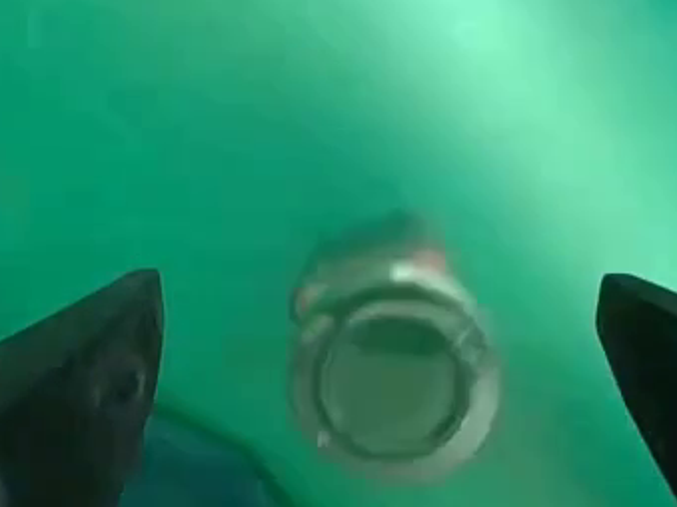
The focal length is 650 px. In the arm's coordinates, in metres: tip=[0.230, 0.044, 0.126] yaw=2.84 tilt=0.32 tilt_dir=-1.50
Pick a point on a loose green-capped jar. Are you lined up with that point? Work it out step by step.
Loose green-capped jar: pixel (392, 368)
Where the gripper would land: (394, 271)
Offset right in the image ≈ 0.000 m
Offset up in the image ≈ -0.019 m
Image right, in the arm's axes = (cos(yaw), sin(yaw)) = (cos(2.84), sin(2.84)) = (-0.955, 0.297)
Image up, in the arm's axes = (-sin(yaw), cos(yaw)) = (-0.297, -0.955)
Move = offset right * image right + offset up * image up = 0.000 * (-0.955, 0.297) + (-0.019) * (-0.297, -0.955) = (0.006, 0.018) m
Target = tip + move = (0.230, 0.044) + (0.006, 0.018) = (0.236, 0.062) m
Length of the move = sqrt(0.006^2 + 0.018^2) = 0.019 m
Lined up (within 0.02 m)? 0.019 < 0.02, so yes
